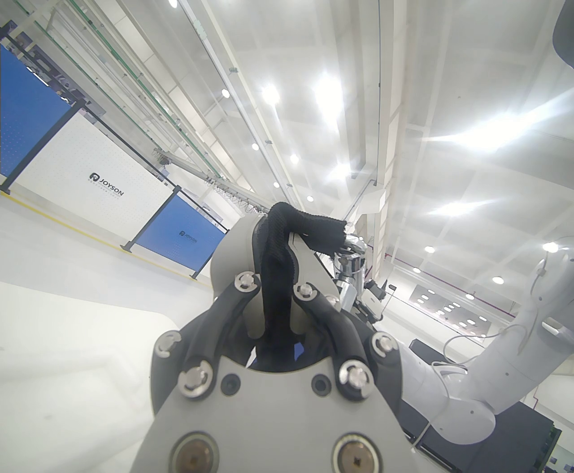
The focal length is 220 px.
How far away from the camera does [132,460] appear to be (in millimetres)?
264

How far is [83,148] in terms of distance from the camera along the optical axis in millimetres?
2199

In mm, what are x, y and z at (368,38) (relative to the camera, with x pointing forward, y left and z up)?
(2558, -1137, 2515)

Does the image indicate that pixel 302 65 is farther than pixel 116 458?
Yes

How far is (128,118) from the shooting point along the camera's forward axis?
505.6 cm

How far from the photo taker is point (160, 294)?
8.353ft

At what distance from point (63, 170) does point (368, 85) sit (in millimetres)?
4004

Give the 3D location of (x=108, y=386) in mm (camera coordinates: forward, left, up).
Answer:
(326, 278, -244)

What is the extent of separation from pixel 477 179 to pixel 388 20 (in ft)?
8.418

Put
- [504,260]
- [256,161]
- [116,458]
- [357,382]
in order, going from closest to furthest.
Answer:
[357,382], [116,458], [504,260], [256,161]

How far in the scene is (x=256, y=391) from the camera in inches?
2.38

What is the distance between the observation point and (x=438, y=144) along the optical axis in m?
3.098

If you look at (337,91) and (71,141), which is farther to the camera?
(337,91)

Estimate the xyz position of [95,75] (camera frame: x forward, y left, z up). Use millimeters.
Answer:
(4176, 3909, 3441)

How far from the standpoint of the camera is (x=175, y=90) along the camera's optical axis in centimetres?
506.1

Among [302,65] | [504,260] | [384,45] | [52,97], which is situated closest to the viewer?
[52,97]

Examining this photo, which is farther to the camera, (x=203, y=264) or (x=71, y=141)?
(x=203, y=264)

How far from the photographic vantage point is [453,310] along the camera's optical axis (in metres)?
5.689

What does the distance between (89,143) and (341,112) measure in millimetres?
3484

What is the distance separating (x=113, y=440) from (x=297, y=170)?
537.8cm

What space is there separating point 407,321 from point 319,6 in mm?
7025

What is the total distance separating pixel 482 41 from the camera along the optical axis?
6.373 feet

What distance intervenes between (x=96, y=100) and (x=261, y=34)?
390.8cm
